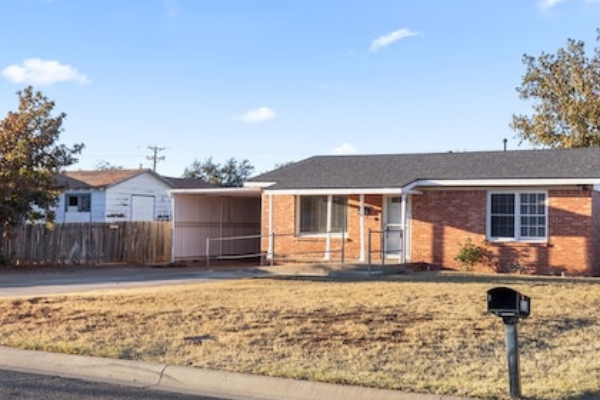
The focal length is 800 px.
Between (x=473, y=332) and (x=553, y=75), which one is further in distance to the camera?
(x=553, y=75)

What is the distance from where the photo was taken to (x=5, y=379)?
8.55 metres

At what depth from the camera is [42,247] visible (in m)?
27.1

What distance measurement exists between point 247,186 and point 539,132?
61.9 feet

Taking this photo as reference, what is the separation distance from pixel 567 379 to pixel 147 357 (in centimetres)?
458

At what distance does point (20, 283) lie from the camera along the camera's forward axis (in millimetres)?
20577

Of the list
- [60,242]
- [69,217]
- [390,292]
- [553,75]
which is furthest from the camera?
[69,217]

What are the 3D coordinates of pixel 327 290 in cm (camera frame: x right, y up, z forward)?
(58, -188, 1651)

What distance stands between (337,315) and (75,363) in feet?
15.1

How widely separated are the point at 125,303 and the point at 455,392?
7831mm

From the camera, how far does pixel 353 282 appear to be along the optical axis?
1907 cm

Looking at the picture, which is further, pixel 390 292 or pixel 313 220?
pixel 313 220

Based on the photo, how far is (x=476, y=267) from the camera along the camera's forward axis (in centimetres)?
2311

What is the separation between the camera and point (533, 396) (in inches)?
279

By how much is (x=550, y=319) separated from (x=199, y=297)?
20.5 ft

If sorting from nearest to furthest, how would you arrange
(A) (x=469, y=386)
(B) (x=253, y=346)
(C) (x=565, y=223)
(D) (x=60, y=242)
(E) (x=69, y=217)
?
(A) (x=469, y=386), (B) (x=253, y=346), (C) (x=565, y=223), (D) (x=60, y=242), (E) (x=69, y=217)

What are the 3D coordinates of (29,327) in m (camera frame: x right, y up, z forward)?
(-3.73, -1.77, 11.18)

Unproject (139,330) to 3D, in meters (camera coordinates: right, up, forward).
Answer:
(-2.18, -1.77, 10.92)

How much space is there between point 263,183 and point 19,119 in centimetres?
785

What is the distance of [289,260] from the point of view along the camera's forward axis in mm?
25399

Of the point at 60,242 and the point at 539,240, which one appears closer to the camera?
the point at 539,240

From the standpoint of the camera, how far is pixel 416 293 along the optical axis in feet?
52.0

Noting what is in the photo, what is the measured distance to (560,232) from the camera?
72.6 feet
